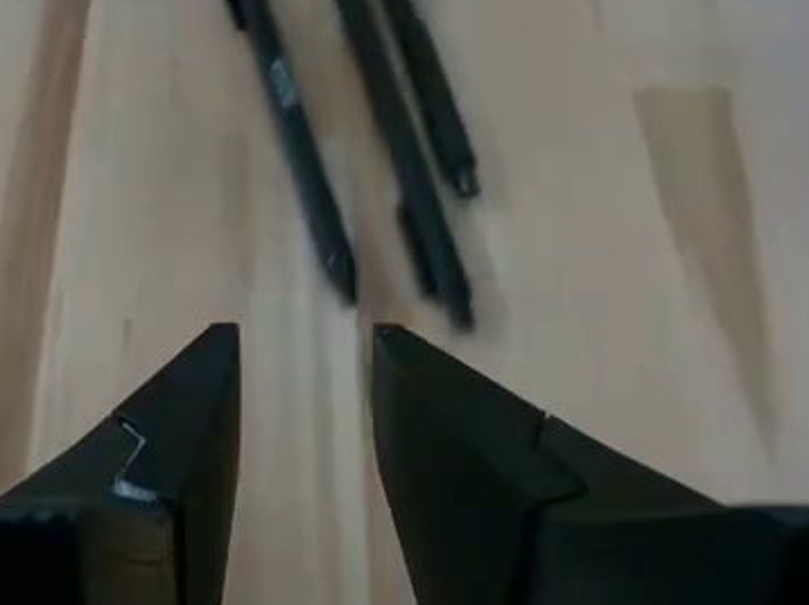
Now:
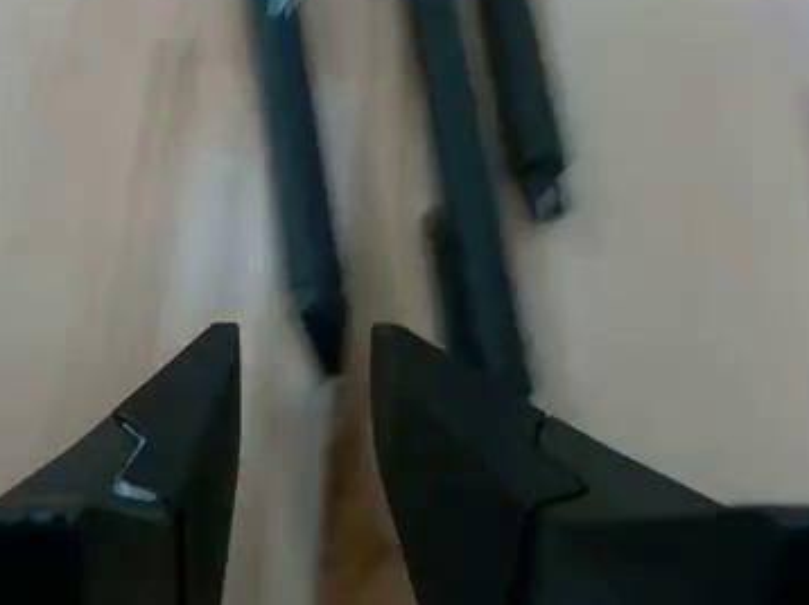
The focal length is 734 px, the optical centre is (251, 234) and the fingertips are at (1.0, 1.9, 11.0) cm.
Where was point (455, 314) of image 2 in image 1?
[420, 261]
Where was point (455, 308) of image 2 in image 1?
[420, 259]
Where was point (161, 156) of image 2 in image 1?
[237, 202]
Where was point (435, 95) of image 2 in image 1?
[389, 133]
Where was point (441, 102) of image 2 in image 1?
[394, 136]
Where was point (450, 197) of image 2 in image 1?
[407, 195]
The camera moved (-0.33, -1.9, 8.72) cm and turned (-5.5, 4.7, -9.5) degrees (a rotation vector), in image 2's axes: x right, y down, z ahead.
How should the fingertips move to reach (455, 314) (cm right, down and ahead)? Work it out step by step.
Match in image 1: (420, 261)
Lens distortion: small
With the camera's turn undone = (420, 261) rotated by (5.5, -4.7, 9.5) degrees = (357, 213)
Disparity in y = 213 − 314 = -101 px
Pixels from centre = 213 − 234 = -21 px
Depth = (focal length × move down − pixels from centre × move ahead) ÷ disparity = (734 × (-1.9) − (-21) × 8.72) ÷ (-101) = (-1394.6 − (-183.12)) ÷ (-101) = -1211.48 ÷ (-101) = 12.0 cm
Right of the camera = (x − centre x) × depth ÷ focal length = (455 − 251) × 12.0 ÷ 734 = 3.3 cm
Down from the camera = (y − centre y) × depth ÷ focal length = (314 − 234) × 12.0 ÷ 734 = 1.3 cm
Offset = (right, down, depth) − fingertips = (3.3, 1.3, 12.0) − (1.0, 1.9, 11.0) = (2.3, -0.6, 1.0) cm
Would the fingertips close on that exact spot? maybe
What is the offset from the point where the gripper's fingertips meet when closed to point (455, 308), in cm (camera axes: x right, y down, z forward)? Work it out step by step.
Match in image 1: (420, 259)
Lens distortion: small
With the camera's turn undone = (420, 259) rotated by (5.5, -4.7, 9.5) degrees = (357, 211)
Disparity in x = 357 − 455 = -98 px
Pixels from centre = 357 − 251 = 106 px
Depth = (focal length × move right − pixels from centre × move ahead) ÷ disparity = (734 × (-0.33) − 106 × 8.72) ÷ (-98) = (-242.22 − 924.32) ÷ (-98) = -1166.54 ÷ (-98) = 11.9 cm
Right of the camera = (x − centre x) × depth ÷ focal length = (455 − 251) × 11.9 ÷ 734 = 3.3 cm
Down from the camera = (y − centre y) × depth ÷ focal length = (308 − 234) × 11.9 ÷ 734 = 1.2 cm
Offset = (right, down, depth) − fingertips = (3.3, 1.2, 11.9) − (1.0, 1.9, 11.0) = (2.3, -0.7, 0.9) cm
Would the fingertips close on that exact spot? maybe
